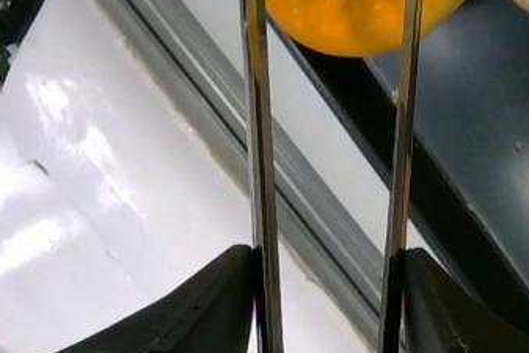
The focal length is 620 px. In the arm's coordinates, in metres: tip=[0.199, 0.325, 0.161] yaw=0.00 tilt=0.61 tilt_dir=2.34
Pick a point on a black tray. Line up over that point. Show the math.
Black tray: at (520, 109)
Spot straight below the gripper: (485, 97)
Gap right in the picture ≈ 0.015 m
Gap up in the picture ≈ -0.003 m
Picture right, in the arm's axes = (cos(yaw), sin(yaw)) = (cos(0.00), sin(0.00)) = (1.000, 0.000)
Picture up, in the arm's axes = (-sin(yaw), cos(yaw)) = (0.000, 1.000)
Move = gap right · picture right + gap up · picture up = 0.015 · (1.000, 0.000) + (-0.003) · (0.000, 1.000) = (0.015, -0.003) m
Goal = tip + move = (0.199, 0.325) + (0.015, -0.003) = (0.214, 0.322) m
Length of the move = √(0.015² + (-0.003)²) = 0.015 m
Lined up to begin with (within 0.02 m)? 0.015 < 0.02, so yes
